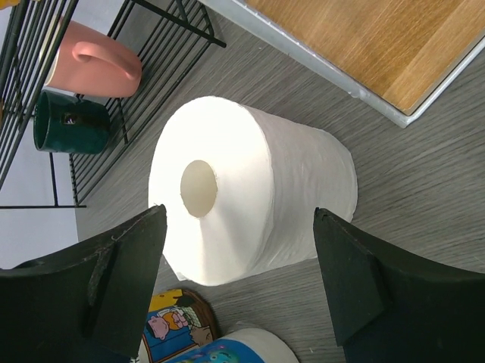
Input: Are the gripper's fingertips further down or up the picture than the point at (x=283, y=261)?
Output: up
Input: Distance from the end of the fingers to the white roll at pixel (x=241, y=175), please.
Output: 0.021 m
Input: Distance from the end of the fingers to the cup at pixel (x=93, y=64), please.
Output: 0.296 m
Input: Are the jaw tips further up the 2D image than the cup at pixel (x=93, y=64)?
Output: no
